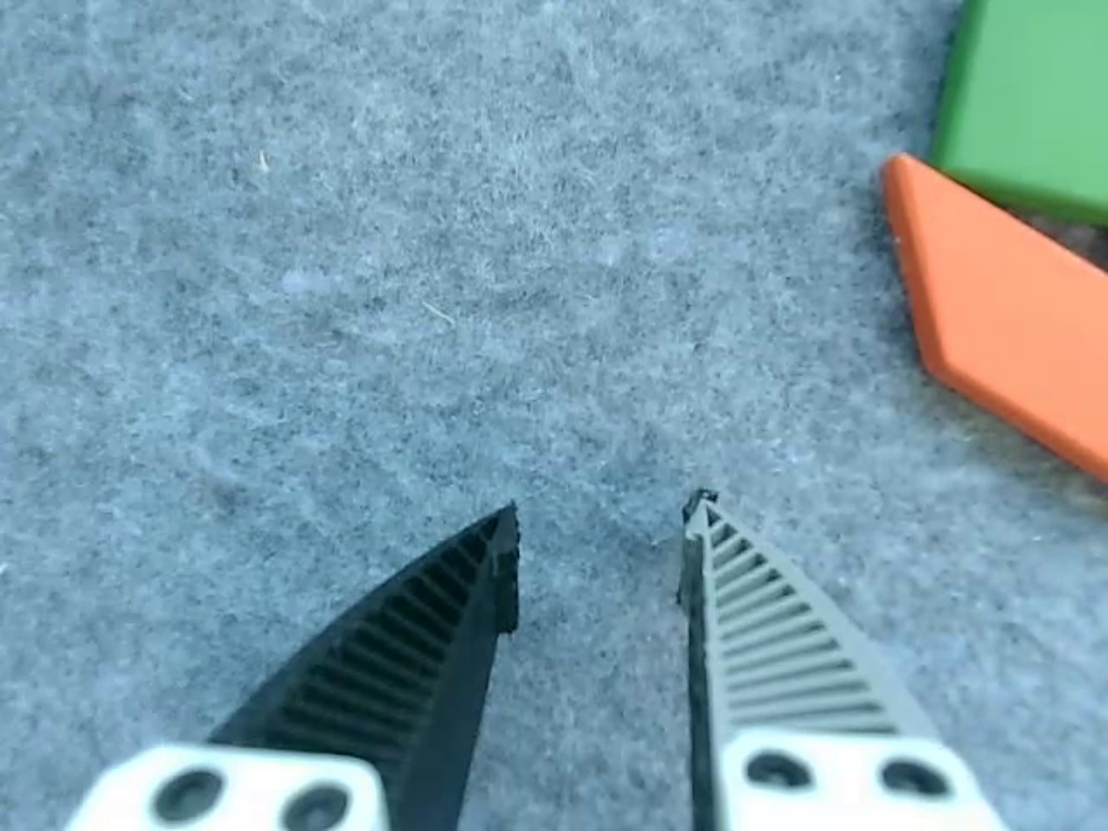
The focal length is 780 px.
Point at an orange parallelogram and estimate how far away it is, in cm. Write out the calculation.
Location: (1010, 310)
Endpoints: (956, 388), (1049, 238)
Apparent span = √((1049 - 956)² + (388 - 238)²) = 176 px
True span ≈ 2.6 cm
Distance from the camera = focal length × true span / apparent span = 780 × 2.6 / 176 = 11.5 cm
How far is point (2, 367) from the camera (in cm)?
13.8
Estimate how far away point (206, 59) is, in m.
0.138
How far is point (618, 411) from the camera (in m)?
0.130
